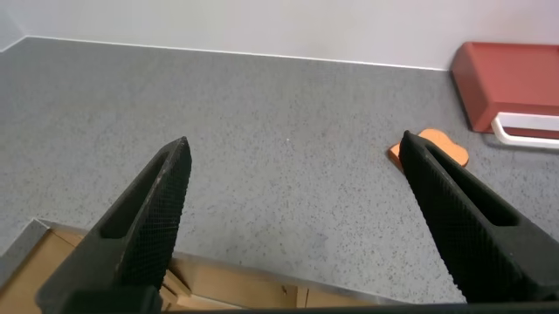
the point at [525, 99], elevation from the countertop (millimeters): 76
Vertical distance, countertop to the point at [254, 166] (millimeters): 0
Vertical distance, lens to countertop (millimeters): 413
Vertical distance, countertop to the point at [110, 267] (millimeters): 349
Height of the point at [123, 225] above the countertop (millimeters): 343
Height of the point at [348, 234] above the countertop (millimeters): 0
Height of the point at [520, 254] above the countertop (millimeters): 345
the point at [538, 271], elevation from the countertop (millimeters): 346
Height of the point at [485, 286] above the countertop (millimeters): 333
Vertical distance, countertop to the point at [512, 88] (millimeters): 75
